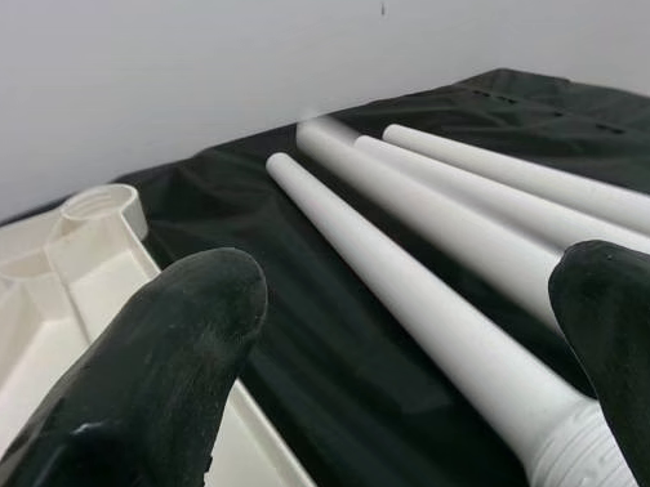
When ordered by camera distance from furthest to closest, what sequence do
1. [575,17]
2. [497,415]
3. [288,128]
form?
1. [575,17]
2. [288,128]
3. [497,415]

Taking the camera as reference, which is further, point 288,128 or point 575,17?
point 575,17

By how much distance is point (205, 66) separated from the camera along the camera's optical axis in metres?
0.539

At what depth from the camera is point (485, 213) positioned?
370mm

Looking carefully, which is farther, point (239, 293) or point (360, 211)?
point (360, 211)

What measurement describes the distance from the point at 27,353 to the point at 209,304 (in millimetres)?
289

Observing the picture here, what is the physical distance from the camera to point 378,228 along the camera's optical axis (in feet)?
1.362

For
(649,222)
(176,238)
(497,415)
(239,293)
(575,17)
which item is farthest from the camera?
(575,17)

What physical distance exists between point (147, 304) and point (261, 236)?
1.125ft

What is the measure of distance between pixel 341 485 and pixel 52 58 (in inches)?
16.88

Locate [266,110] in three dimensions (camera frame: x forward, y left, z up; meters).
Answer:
(0.599, 0.064, 0.151)

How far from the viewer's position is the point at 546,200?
0.362 m

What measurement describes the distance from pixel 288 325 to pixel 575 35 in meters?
0.777

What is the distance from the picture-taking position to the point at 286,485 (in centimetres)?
21.1

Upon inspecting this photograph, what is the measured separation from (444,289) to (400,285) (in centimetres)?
2.8

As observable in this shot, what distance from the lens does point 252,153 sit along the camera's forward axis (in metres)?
0.553

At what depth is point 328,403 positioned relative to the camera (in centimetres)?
25.9

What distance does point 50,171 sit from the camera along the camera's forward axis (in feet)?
1.633

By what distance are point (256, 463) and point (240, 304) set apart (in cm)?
15.7

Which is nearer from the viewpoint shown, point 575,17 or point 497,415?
point 497,415

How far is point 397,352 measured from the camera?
28.6 centimetres

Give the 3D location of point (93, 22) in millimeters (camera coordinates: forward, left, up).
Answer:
(470, 200, 192)

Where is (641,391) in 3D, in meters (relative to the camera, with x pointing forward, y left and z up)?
(0.070, -0.044, -0.021)
